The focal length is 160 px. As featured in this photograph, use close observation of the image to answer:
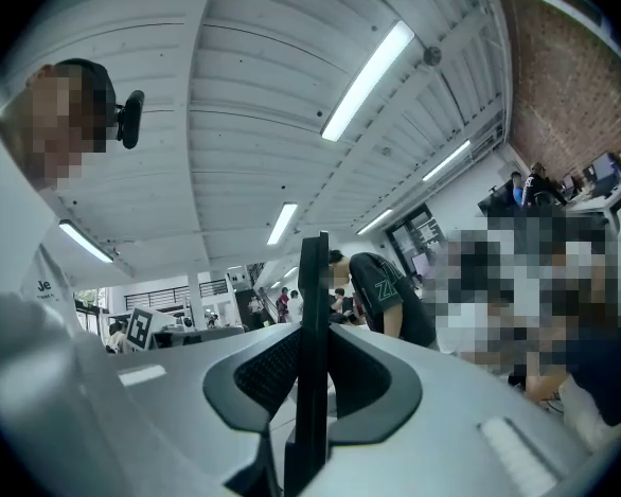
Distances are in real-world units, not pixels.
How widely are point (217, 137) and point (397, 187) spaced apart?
12.375 ft

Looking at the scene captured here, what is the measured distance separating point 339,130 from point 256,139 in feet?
2.910

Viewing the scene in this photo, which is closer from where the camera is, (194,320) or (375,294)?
(375,294)

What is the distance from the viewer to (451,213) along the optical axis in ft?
11.743

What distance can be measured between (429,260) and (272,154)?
3061 mm

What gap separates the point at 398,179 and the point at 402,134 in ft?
4.586

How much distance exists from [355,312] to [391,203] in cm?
284.9

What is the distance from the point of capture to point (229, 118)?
1.180 m

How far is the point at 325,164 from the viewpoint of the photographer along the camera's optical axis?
86.87 inches

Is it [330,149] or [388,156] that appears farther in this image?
[388,156]

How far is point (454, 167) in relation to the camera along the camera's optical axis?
3.006 metres

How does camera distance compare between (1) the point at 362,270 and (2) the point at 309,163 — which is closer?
(1) the point at 362,270

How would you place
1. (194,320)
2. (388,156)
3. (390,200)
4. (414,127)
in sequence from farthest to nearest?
(390,200), (194,320), (388,156), (414,127)

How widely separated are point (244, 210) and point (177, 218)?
108.5 cm

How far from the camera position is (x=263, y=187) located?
2222mm

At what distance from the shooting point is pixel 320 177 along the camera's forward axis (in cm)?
243.4

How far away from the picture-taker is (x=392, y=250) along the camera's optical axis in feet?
15.943

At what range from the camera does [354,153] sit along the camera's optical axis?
2039mm

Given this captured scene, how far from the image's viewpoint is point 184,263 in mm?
3370

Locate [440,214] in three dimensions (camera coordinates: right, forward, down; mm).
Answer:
(3821, 3868, -998)

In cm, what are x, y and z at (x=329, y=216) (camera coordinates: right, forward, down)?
(44.4, 379.4, -76.9)

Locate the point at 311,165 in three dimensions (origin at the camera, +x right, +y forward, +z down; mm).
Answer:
(1, 2140, -1183)

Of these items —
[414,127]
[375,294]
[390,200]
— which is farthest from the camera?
[390,200]
